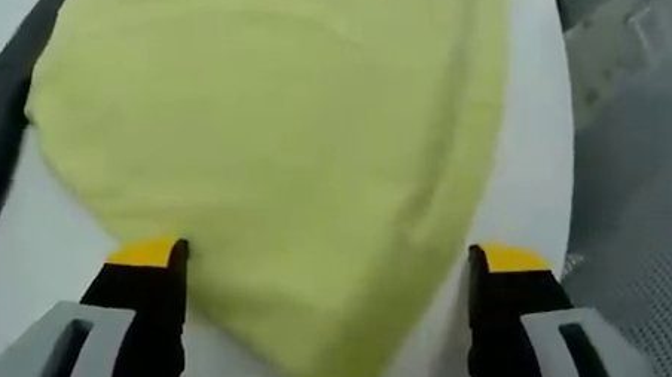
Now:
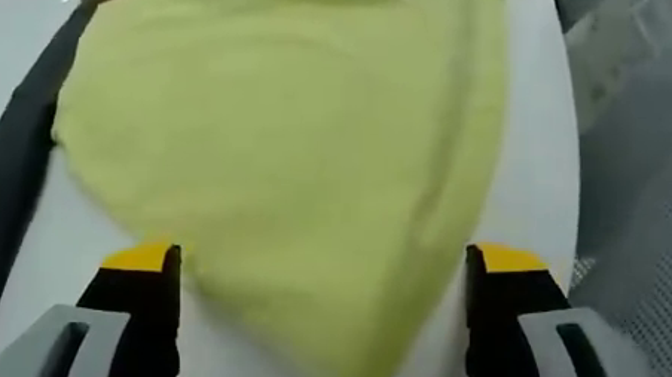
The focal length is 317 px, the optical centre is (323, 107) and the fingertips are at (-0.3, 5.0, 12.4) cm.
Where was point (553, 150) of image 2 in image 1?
[549, 149]
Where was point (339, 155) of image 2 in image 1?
[329, 144]
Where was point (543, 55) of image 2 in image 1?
[542, 50]
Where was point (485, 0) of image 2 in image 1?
out of view
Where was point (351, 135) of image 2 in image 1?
[342, 124]
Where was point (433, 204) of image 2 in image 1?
[425, 200]
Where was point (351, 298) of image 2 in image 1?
[336, 297]
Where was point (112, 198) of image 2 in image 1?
[86, 184]
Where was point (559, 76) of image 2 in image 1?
[558, 72]
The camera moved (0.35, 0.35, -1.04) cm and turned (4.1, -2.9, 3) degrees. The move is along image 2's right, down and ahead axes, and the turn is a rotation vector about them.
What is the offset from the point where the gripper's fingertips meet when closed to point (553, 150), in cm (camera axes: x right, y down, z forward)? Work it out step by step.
In image 1: (549, 149)
Lens distortion: noticeable, but triangulation still works here
Without the rotation = (549, 149) rotated by (-4.1, 2.9, -3) degrees = (579, 161)
Disparity in x = 579 - 553 = 26 px
Pixels from centre = 579 - 323 = 256 px
Depth = (focal length * move right - pixels from centre * move ahead) / disparity = (317 * 0.35 - 256 * (-1.04)) / 26 = (110.95 - (-266.24)) / 26 = 377.19 / 26 = 14.5 cm
Right of the camera ~ 13.2 cm
Down from the camera ~ 2.5 cm
Offset = (right, down, depth) - fingertips = (13.2, 2.5, 14.5) - (-0.3, 5.0, 12.4) = (13.5, -2.5, 2.1) cm
Between the fingers? no
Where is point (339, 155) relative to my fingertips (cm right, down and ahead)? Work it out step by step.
In image 1: (329, 144)
Lens distortion: small
Without the rotation = (329, 144) rotated by (-4.1, 2.9, -3) degrees = (348, 167)
Disparity in y = 167 - 155 = 12 px
Pixels from centre = 167 - 107 = 60 px
Depth = (focal length * move down - pixels from centre * move ahead) / disparity = (317 * 0.35 - 60 * (-1.04)) / 12 = (110.95 - (-62.4)) / 12 = 173.35 / 12 = 14.4 cm
Right of the camera = (x - centre x) * depth / focal length = (339 - 323) * 14.4 / 317 = 0.7 cm
Down from the camera = (y - centre y) * depth / focal length = (155 - 107) * 14.4 / 317 = 2.2 cm
Offset = (right, down, depth) - fingertips = (0.7, 2.2, 14.4) - (-0.3, 5.0, 12.4) = (1.0, -2.8, 2.0) cm
Between the fingers? no
